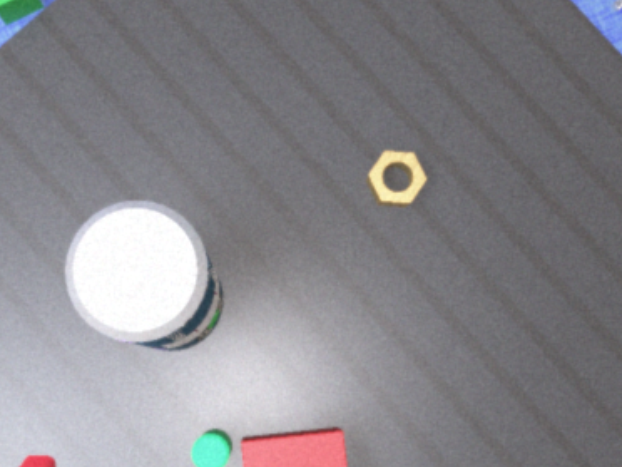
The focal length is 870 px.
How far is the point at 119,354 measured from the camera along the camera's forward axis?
17.43 inches

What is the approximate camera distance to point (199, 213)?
457 millimetres

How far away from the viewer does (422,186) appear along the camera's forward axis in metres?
0.466

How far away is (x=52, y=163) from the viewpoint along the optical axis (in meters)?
0.457

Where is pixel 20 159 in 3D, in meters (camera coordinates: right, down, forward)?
(-0.153, -0.039, 0.456)

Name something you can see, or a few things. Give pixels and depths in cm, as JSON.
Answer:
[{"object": "nut", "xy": [403, 164], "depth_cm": 45.7}, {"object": "cylinder", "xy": [211, 451], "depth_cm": 39.6}, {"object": "can", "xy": [144, 277], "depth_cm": 31.6}]

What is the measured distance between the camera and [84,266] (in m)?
0.316

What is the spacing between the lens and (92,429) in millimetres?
436

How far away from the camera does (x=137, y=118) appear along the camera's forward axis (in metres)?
0.463

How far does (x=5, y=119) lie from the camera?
1.507 ft
